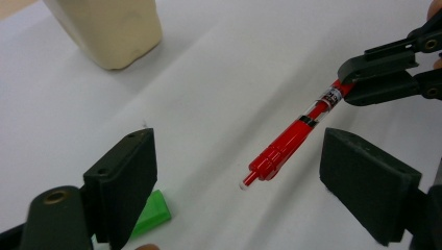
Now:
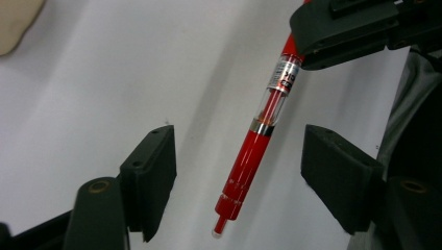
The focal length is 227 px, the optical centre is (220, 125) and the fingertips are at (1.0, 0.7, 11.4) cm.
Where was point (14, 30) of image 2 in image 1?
[132, 55]
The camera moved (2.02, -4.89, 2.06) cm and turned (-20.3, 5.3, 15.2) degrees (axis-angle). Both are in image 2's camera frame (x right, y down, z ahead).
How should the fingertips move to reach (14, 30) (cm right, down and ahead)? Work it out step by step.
Same point in image 1: (132, 55)
Lens distortion: small
With the camera's turn undone = (132, 55) rotated by (20.3, -5.3, -15.2) degrees = (56, -16)
Shift in y = -16 - 30 = -46 px
Pixels from centre = -16 - 125 = -141 px
Depth = (focal length * move down - pixels from centre * move ahead) / shift = (227 * (-4.89) - (-141) * 2.06) / (-46) = (-1110.03 - (-290.46)) / (-46) = -819.57 / (-46) = 17.8 cm
Right of the camera ≈ -16.4 cm
Down from the camera ≈ -7.5 cm
Offset = (right, down, depth) - fingertips = (-16.4, -7.5, 17.8) - (1.0, 0.7, 11.4) = (-17.4, -8.2, 6.4) cm
Between the fingers? no
